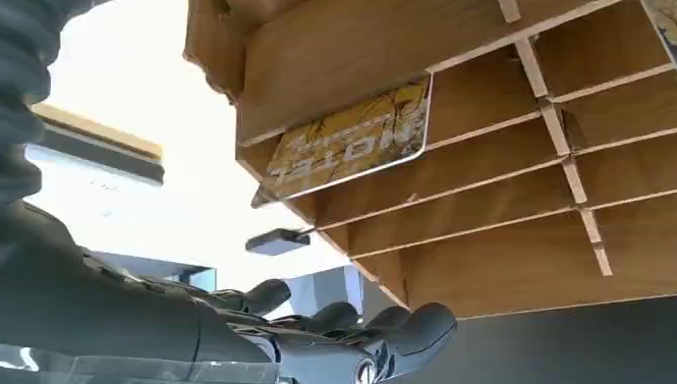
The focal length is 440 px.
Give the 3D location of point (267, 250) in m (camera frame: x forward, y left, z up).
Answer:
(0.565, 0.091, -0.074)

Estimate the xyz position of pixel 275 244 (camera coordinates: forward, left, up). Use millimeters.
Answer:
(548, 78, -66)

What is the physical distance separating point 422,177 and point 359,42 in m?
0.06

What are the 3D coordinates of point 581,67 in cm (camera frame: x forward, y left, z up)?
(12.6, -7.0, 3.6)

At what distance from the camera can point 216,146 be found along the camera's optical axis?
32.9 centimetres

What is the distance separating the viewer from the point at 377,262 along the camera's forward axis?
0.23 meters

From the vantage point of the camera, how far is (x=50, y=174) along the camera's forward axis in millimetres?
293

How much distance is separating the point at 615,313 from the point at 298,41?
0.732ft

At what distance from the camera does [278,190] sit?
125 mm

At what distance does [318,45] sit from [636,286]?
164 mm

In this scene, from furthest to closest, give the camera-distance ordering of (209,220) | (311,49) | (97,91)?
1. (209,220)
2. (97,91)
3. (311,49)

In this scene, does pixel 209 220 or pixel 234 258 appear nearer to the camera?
pixel 209 220

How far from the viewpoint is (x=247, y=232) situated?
532 millimetres

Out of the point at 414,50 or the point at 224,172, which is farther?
the point at 224,172

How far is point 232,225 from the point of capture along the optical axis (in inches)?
19.92

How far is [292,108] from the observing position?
15.0cm

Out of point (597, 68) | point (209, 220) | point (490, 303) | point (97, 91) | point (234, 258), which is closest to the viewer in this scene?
point (597, 68)

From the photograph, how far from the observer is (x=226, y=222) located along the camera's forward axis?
49.4 centimetres

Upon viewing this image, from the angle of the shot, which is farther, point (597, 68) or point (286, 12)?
point (286, 12)

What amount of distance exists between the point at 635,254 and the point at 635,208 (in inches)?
0.83

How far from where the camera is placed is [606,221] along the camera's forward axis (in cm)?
19.8

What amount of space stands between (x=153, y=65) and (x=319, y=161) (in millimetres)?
161

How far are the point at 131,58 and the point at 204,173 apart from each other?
0.481ft
